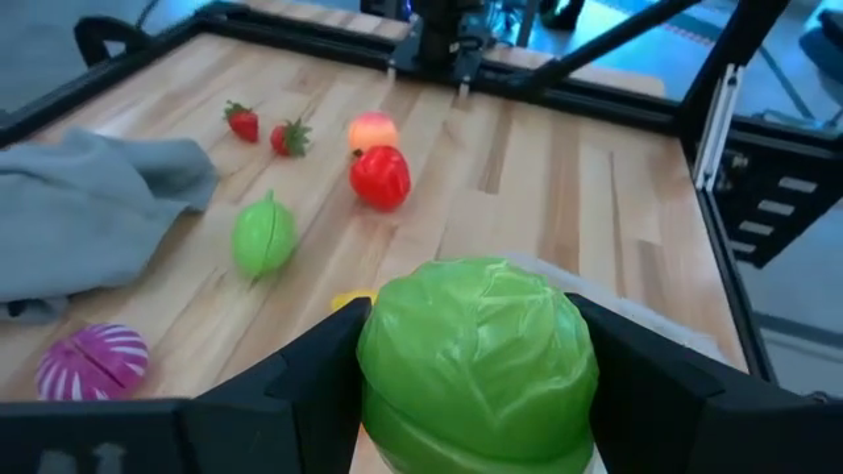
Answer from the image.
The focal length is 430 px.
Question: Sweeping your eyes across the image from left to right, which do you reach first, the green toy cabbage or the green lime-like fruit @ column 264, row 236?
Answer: The green lime-like fruit

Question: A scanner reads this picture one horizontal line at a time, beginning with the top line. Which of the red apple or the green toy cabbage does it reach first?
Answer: The red apple

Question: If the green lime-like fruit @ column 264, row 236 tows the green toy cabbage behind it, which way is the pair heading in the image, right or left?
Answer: Left

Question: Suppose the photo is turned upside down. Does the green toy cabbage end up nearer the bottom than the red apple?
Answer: No

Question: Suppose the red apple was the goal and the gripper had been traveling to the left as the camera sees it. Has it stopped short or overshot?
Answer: Stopped short

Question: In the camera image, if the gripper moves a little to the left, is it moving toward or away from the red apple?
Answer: Toward

